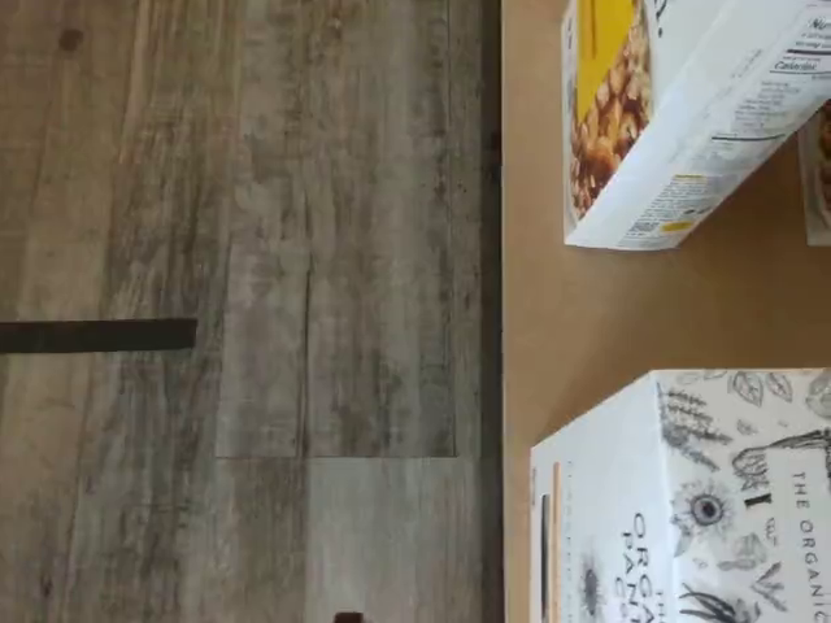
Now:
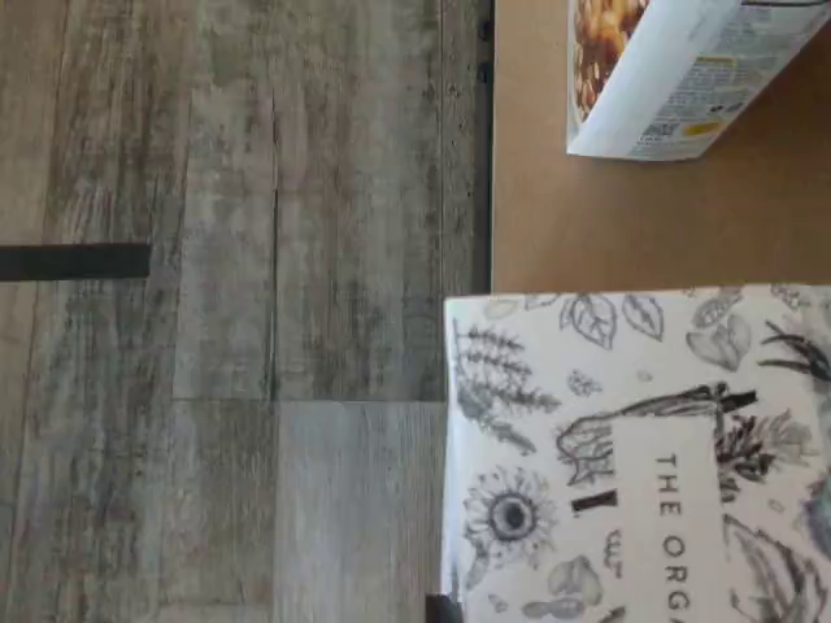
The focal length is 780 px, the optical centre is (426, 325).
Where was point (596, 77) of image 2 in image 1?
[592, 185]
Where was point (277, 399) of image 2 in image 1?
[308, 456]
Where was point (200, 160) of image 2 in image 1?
[241, 245]
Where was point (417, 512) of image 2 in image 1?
[434, 558]
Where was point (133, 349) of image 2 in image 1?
[179, 413]
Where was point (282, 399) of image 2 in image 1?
[312, 456]
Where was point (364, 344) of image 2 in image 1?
[385, 407]
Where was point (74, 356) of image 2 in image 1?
[126, 418]
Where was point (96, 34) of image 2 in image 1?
[150, 137]
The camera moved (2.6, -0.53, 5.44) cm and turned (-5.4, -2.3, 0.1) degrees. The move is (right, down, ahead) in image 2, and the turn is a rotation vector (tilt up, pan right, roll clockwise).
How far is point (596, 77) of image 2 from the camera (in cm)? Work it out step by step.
Match in image 1: (592, 185)
Lens distortion: small
Without the rotation = (592, 185) rotated by (5.4, 2.3, -0.1) degrees = (629, 106)
Shift in x = 629 - 596 = 33 px
Pixels from centre = 629 - 426 = 203 px
Depth = (focal length · move right - pixels from centre · move ahead) / shift = (780 · 2.6 - 203 · 5.44) / 33 = (2028 - 1104.32) / 33 = 923.68 / 33 = 28.0 cm
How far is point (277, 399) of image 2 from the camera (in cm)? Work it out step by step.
Match in image 1: (308, 456)
Lens distortion: small
Without the rotation = (308, 456) rotated by (5.4, 2.3, -0.1) degrees = (341, 381)
Shift in x = 341 - 277 = 64 px
Pixels from centre = 341 - 426 = -85 px
Depth = (focal length · move right - pixels from centre · move ahead) / shift = (780 · 2.6 - (-85) · 5.44) / 64 = (2028 - (-462.4)) / 64 = 2490.4 / 64 = 38.9 cm
